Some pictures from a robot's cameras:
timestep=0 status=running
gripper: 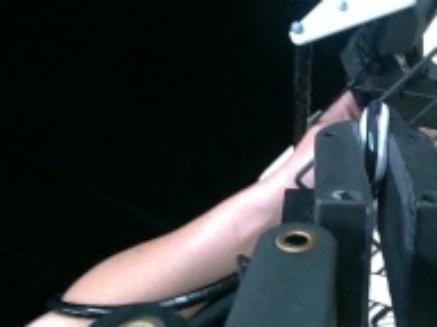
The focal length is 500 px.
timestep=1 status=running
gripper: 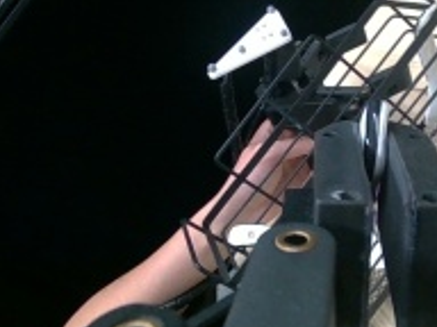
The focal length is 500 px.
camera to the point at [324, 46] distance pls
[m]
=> about 0.47 m
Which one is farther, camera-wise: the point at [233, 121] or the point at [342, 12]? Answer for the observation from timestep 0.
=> the point at [233, 121]
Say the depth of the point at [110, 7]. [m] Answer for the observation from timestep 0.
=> about 1.04 m
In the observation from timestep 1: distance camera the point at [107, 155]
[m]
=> about 1.24 m
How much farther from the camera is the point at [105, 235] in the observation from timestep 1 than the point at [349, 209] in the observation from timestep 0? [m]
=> 1.27 m
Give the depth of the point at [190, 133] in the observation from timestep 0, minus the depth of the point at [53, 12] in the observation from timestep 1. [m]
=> 0.19 m
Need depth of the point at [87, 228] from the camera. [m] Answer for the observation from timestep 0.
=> about 1.36 m
